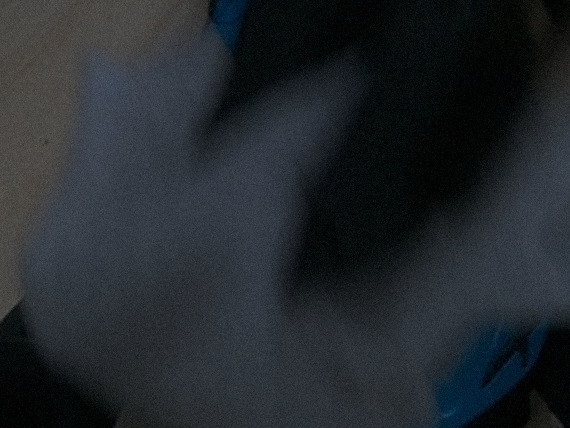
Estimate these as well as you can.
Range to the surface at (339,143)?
6.2 cm

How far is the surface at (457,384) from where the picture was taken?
7.6 cm

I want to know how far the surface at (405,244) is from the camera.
6.4 cm

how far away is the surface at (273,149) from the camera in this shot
6.2 cm

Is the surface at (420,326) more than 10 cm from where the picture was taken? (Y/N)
N

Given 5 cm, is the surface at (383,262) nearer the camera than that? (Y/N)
N

